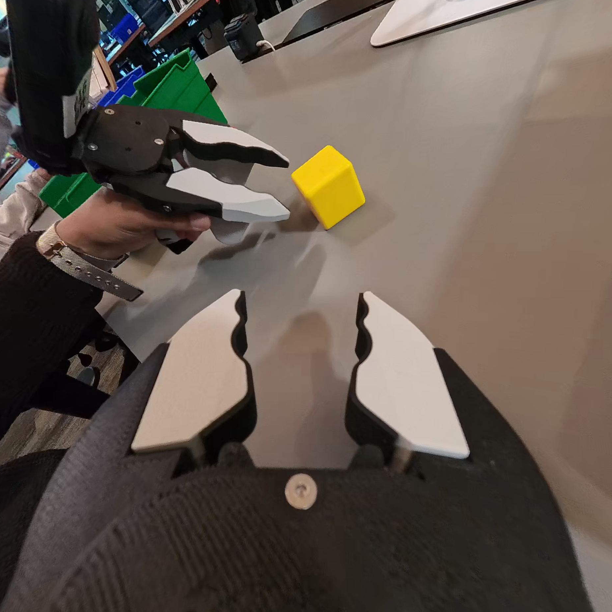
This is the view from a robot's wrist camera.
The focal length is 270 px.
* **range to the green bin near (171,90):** 381 mm
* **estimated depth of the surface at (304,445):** 162 mm
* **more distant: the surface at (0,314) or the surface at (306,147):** the surface at (306,147)
